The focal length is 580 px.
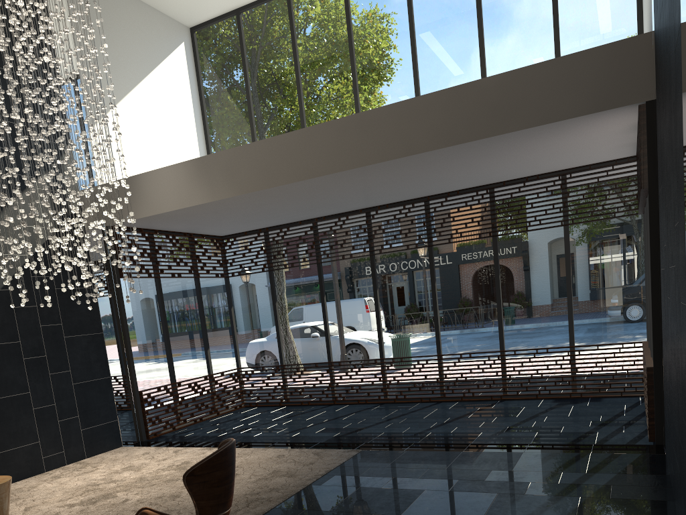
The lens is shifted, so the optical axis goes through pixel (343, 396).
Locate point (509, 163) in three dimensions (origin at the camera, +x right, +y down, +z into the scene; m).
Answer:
(1.81, -2.53, 6.26)

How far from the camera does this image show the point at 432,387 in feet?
27.0

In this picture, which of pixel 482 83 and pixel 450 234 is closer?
pixel 482 83

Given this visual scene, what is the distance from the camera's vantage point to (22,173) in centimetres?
635

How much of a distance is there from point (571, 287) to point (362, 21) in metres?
4.50

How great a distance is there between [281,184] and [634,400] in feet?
15.6

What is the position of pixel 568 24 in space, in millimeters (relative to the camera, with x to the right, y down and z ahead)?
(2614, -4309, 6699)

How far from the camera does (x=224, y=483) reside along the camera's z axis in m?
2.53

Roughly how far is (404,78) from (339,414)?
4.54 metres

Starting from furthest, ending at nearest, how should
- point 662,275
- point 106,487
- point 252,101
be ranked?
1. point 252,101
2. point 106,487
3. point 662,275

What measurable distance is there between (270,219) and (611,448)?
548 centimetres

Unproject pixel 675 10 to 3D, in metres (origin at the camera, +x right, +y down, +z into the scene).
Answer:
(1.44, -1.67, 2.50)

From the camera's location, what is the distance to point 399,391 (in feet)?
27.5

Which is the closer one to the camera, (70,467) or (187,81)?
(70,467)

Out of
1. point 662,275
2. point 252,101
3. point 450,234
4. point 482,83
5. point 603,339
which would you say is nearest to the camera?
point 662,275

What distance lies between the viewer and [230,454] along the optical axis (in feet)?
8.34

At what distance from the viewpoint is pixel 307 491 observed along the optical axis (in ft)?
15.7

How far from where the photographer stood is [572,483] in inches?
168

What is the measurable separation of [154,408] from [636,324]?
6245 mm

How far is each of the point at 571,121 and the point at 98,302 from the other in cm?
562

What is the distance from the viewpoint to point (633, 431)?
5499 mm

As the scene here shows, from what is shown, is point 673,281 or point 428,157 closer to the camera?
point 673,281

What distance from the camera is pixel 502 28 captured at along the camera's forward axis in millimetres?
7011
